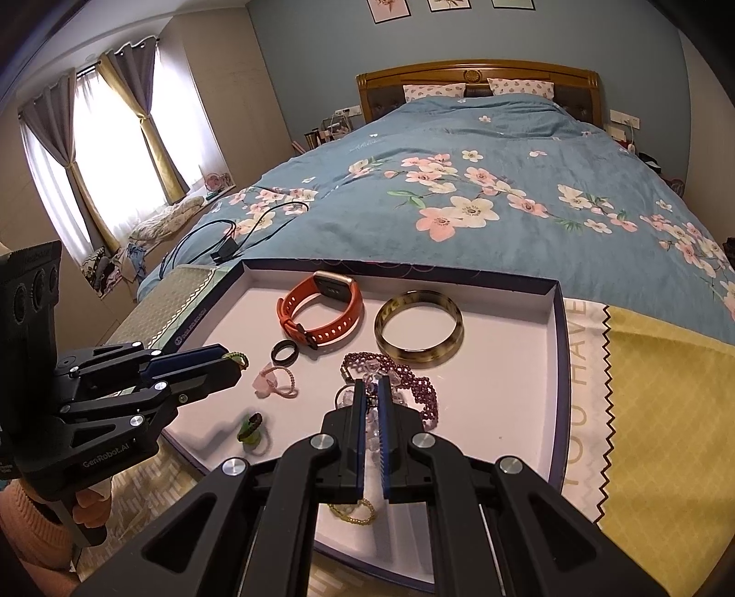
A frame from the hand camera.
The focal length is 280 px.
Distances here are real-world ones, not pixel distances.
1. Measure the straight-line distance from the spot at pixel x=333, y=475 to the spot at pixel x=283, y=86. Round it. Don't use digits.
three hundred four centimetres
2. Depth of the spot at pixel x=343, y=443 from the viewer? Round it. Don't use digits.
eight centimetres
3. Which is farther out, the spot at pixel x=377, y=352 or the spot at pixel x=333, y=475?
the spot at pixel x=377, y=352
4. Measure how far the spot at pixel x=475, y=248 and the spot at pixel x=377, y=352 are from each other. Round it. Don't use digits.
twenty-five centimetres
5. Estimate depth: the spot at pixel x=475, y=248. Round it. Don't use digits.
thirty-six centimetres
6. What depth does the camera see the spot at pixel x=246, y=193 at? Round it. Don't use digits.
ninety-four centimetres
